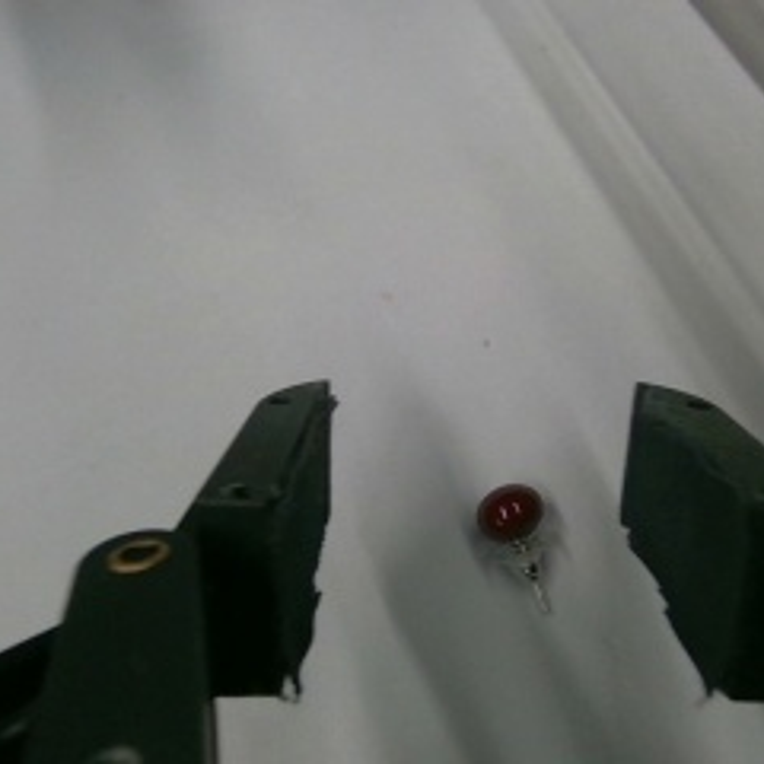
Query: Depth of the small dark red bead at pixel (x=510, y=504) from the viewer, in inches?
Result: About 4.4 in
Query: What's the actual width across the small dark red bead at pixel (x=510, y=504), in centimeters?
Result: About 1.0 cm
